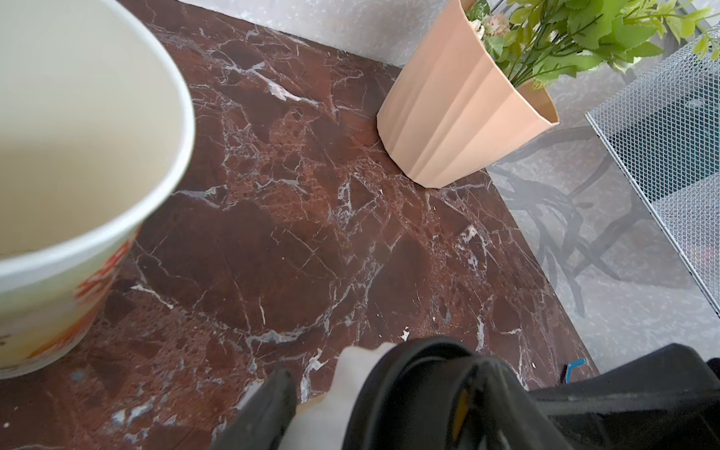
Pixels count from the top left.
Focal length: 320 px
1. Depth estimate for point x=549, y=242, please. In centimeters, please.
around 64.5 cm
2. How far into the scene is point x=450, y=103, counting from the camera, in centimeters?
around 34.8 cm
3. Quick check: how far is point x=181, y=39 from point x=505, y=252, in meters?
around 0.532 m
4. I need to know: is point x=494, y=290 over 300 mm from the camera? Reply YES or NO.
YES
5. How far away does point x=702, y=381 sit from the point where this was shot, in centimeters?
around 11.5 cm
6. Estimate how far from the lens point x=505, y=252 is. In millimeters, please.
around 538 mm
